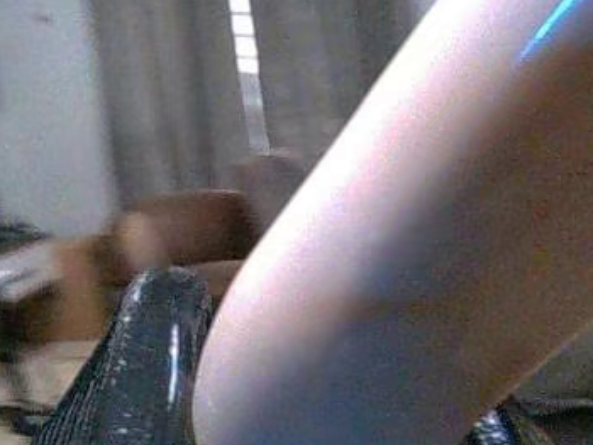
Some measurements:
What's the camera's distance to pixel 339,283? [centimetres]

Looks like 5.8 cm.

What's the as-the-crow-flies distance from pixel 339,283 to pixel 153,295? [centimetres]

About 2.7 cm.

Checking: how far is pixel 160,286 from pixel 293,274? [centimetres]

Roughly 2.5 cm in a straight line.

